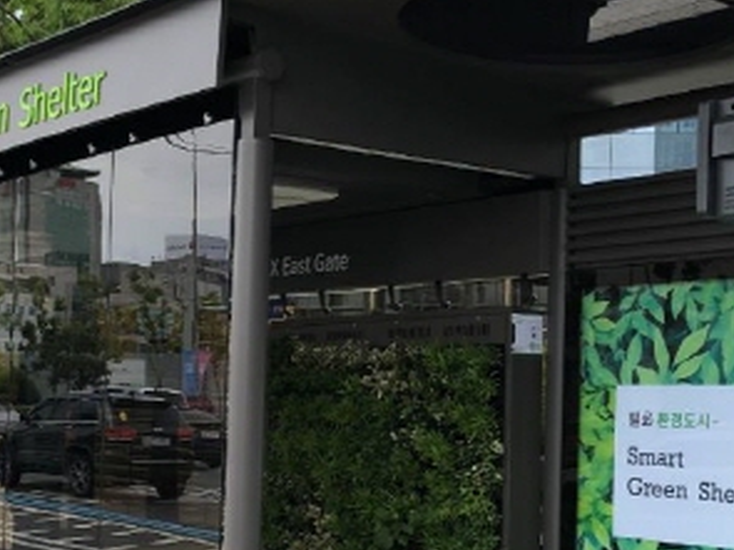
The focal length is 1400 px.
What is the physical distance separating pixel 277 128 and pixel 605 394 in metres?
2.13

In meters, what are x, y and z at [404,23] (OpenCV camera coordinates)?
(0.15, -1.05, 5.91)

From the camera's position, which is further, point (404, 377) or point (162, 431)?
point (404, 377)

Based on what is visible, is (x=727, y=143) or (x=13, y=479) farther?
(x=13, y=479)

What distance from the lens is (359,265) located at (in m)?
7.71

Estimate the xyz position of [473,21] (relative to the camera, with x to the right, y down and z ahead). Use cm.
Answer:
(43, -104, 585)

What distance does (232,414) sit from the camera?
5705mm

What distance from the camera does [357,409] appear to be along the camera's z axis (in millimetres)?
7582

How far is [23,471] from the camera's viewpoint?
7.02m

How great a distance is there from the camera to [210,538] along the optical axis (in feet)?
19.1

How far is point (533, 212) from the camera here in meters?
7.00

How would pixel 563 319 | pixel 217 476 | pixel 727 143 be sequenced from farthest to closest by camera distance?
pixel 563 319 → pixel 217 476 → pixel 727 143

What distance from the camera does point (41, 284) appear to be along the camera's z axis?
7063mm

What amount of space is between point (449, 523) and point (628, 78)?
231cm

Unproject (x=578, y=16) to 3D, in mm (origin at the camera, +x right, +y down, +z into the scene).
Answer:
(843, -1041, 5789)

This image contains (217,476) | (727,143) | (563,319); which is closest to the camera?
(727,143)

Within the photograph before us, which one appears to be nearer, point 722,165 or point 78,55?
point 722,165

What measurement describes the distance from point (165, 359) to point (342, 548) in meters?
1.91

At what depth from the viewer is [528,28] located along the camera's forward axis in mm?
5946

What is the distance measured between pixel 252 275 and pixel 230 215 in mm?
331

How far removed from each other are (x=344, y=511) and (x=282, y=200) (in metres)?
1.79

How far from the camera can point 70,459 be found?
22.1 feet

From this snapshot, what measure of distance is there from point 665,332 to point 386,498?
172cm
